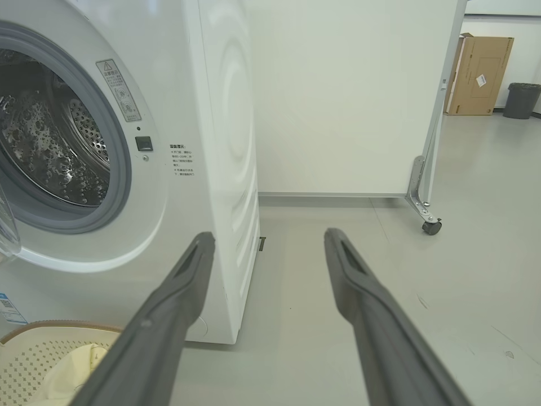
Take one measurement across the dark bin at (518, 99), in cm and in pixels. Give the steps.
Physical span ≈ 24.4 cm
Edge pixels: (507, 97), (535, 103)
Apparent span = √((535 - 507)² + (103 - 97)²) = 29 px
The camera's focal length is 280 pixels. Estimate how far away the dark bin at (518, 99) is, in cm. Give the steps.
Distance = focal length · physical span / apparent span = 280 · 24.4 / 29 = 235.6 cm
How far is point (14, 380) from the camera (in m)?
0.48
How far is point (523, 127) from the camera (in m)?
2.17
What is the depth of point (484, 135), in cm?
198.8
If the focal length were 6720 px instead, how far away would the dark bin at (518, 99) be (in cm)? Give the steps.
Distance = focal length · physical span / apparent span = 6720 · 24.4 / 29 = 5654.1 cm
